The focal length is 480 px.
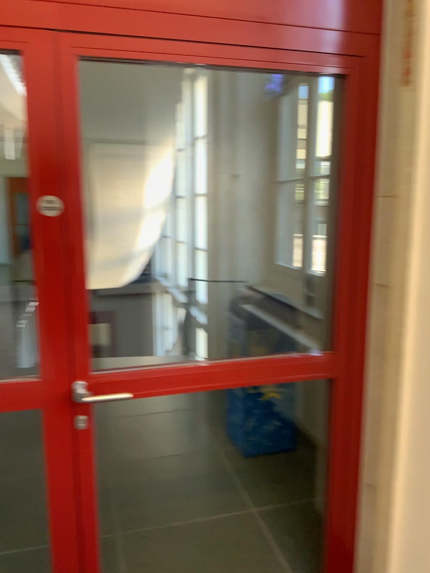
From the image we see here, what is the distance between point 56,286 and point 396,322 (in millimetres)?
1155

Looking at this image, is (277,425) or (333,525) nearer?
(333,525)

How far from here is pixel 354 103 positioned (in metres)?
1.61

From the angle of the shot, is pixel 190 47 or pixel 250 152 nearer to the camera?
pixel 190 47

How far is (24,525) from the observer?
2451mm

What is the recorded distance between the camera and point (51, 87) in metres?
1.35

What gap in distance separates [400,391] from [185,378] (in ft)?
2.52

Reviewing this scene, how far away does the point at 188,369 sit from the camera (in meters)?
1.62

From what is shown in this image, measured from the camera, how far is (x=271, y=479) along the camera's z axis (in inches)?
113

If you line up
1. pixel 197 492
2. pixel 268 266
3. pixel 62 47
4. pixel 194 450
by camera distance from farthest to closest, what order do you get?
pixel 268 266, pixel 194 450, pixel 197 492, pixel 62 47

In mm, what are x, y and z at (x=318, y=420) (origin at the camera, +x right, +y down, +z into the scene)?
(693, 939, 3186)

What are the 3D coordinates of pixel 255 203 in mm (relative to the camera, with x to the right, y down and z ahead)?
(342, -635, 3963)

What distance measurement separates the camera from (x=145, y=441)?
10.8 feet

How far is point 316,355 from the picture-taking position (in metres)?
1.77

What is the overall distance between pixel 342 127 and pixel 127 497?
2216 millimetres

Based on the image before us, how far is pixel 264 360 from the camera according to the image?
1.65 meters

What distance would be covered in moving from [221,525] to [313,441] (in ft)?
3.47

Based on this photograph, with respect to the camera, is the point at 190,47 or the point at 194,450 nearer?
the point at 190,47

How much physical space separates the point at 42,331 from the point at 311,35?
4.16 feet

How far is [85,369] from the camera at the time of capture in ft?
5.00

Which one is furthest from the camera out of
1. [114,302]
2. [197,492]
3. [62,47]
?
[114,302]

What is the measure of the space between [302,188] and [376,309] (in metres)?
1.67

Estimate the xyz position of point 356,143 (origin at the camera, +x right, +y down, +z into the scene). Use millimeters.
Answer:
(485, -468, 1630)
